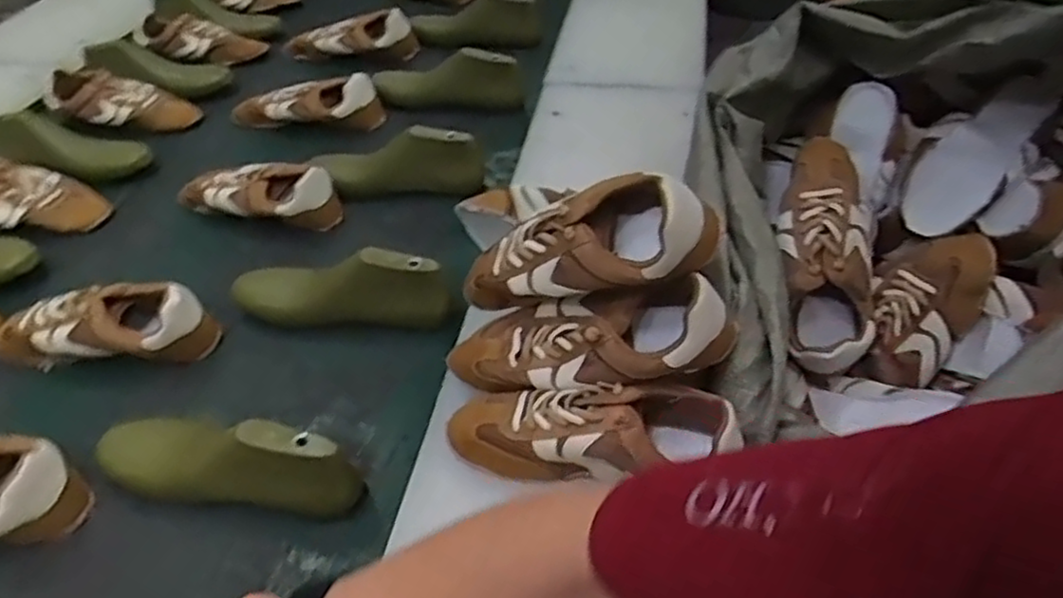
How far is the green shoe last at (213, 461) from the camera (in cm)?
63.6
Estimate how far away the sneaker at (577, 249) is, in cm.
60.6
